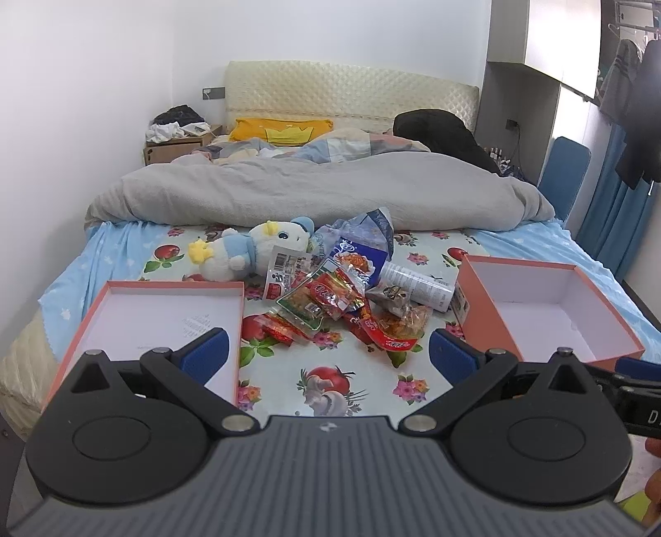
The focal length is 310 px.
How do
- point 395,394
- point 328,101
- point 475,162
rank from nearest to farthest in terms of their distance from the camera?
point 395,394 → point 475,162 → point 328,101

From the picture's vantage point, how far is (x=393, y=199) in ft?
2.869

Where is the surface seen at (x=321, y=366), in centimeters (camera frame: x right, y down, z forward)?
(-1.4, 17.0, 47.1)

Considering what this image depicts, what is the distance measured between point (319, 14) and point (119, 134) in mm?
1520

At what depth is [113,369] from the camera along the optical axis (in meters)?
0.071

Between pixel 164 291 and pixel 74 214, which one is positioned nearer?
pixel 164 291

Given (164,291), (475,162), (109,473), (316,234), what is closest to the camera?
(109,473)

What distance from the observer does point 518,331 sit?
55.4 centimetres

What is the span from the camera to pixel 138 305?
527mm

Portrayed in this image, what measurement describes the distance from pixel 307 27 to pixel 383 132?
0.948m

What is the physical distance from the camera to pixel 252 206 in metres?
0.800

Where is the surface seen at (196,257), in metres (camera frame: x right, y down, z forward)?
(-0.255, -0.004, 0.554)

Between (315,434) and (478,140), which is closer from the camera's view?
(315,434)

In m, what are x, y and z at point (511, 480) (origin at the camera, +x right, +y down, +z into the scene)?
(0.032, 0.040, 0.037)

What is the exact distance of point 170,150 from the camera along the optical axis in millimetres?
1654

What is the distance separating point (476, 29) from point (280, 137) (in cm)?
171.2

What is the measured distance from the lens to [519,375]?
80mm

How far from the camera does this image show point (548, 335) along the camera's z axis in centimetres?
53.9

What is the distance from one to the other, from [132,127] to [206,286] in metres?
1.515

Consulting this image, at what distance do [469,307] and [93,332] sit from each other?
709mm

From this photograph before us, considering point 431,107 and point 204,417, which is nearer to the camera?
point 204,417

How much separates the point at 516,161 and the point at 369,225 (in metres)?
2.004

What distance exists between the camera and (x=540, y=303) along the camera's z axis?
629 millimetres
